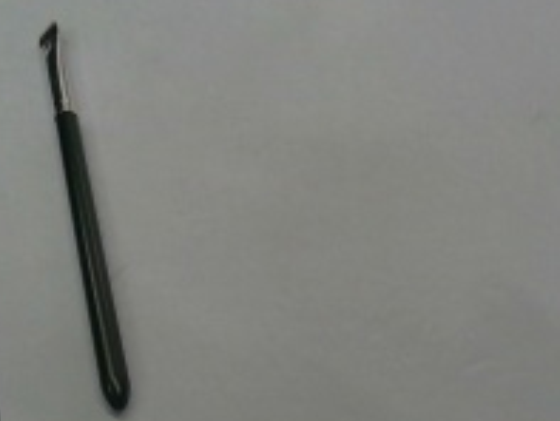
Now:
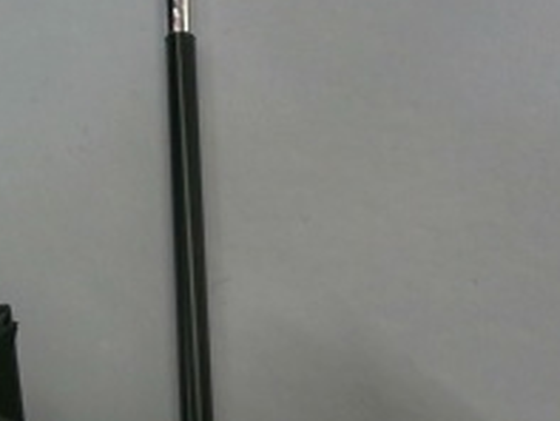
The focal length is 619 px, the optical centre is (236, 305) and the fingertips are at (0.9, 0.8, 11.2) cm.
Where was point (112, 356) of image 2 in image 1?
[37, 341]
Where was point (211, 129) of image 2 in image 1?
[98, 168]
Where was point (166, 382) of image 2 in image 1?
[85, 351]
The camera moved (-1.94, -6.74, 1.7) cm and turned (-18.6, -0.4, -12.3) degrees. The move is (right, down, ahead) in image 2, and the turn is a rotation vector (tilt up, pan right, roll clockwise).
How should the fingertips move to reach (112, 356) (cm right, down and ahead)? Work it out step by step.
In image 1: (37, 341)
Lens distortion: small
Corrected for the turn = (37, 341) rotated by (18.6, 0.4, 12.3) degrees = (52, 92)
Shift in y = 92 − 356 = -264 px
Pixels from centre = 92 − 305 = -213 px
Depth = (focal length × move down − pixels from centre × move ahead) / shift = (619 × (-6.74) − (-213) × 1.7) / (-264) = (-4172.06 − (-362.1)) / (-264) = -3809.96 / (-264) = 14.4 cm
Right of the camera = (x − centre x) × depth / focal length = (112 − 236) × 14.4 / 619 = -2.9 cm
Down from the camera = (y − centre y) × depth / focal length = (356 − 305) × 14.4 / 619 = 1.2 cm
Offset = (right, down, depth) − fingertips = (-2.9, 1.2, 14.4) − (0.9, 0.8, 11.2) = (-3.8, 0.4, 3.2) cm
Between the fingers? no
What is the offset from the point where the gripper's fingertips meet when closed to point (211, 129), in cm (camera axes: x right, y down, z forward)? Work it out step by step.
In image 1: (98, 168)
Lens distortion: small
Corrected for the turn = (98, 168) rotated by (18.6, 0.4, 12.3) degrees = (143, -98)
Shift in y = -98 − 129 = -227 px
Pixels from centre = -98 − 305 = -403 px
Depth = (focal length × move down − pixels from centre × move ahead) / shift = (619 × (-6.74) − (-403) × 1.7) / (-227) = (-4172.06 − (-685.1)) / (-227) = -3486.96 / (-227) = 15.4 cm
Right of the camera = (x − centre x) × depth / focal length = (211 − 236) × 15.4 / 619 = -0.6 cm
Down from the camera = (y − centre y) × depth / focal length = (129 − 305) × 15.4 / 619 = -4.4 cm
Offset = (right, down, depth) − fingertips = (-0.6, -4.4, 15.4) − (0.9, 0.8, 11.2) = (-1.5, -5.2, 4.2) cm
Between the fingers? no
